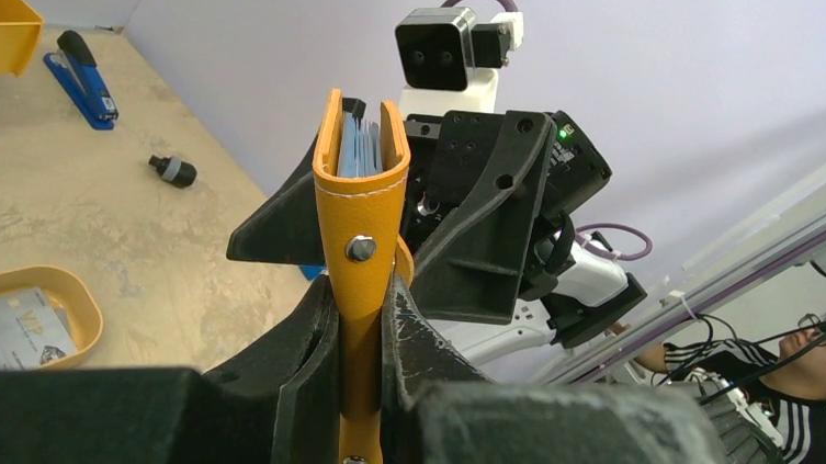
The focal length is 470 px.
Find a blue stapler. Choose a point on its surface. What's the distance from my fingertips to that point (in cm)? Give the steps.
Where the fingertips would meet: at (365, 285), depth ≈ 14.8 cm
Blue stapler: at (70, 63), depth ≈ 68.3 cm
Forward = object depth − fingertip depth = 68.3 − 14.8 = 53.5 cm
Right of the fingertips ≈ -46.0 cm
Down from the fingertips ≈ -23.3 cm
Distance = √(forward² + right² + down²) = √(53.5² + (-46.0)² + (-23.3)²) = 74.3 cm
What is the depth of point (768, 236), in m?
0.708
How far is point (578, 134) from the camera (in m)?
0.299
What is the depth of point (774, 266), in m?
0.636
